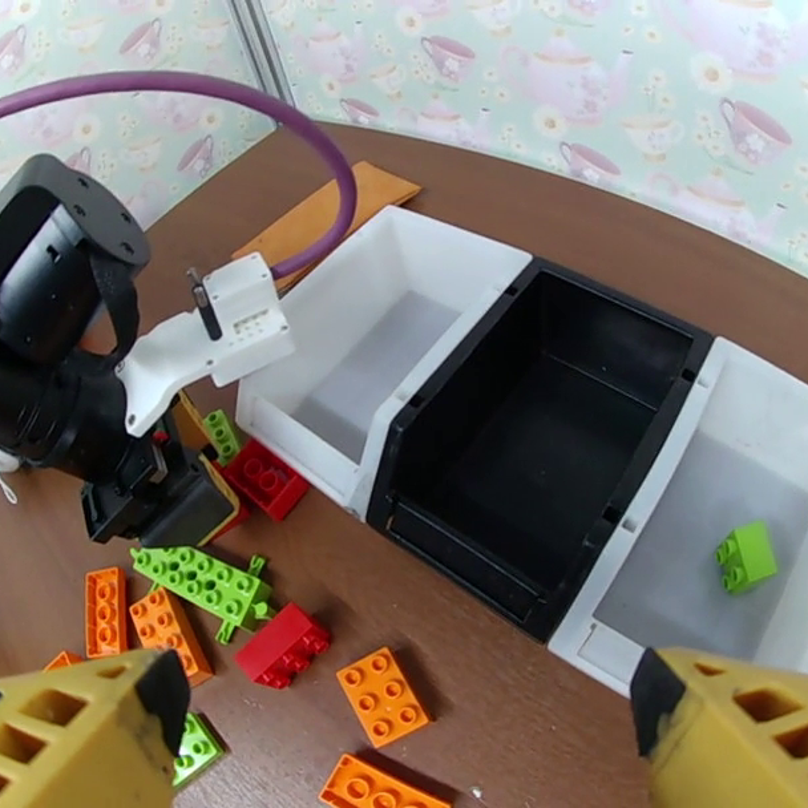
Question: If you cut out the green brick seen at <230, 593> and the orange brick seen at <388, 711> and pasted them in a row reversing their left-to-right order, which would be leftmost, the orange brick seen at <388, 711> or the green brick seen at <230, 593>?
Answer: the orange brick

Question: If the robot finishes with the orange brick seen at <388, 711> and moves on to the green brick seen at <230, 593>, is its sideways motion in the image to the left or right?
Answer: left

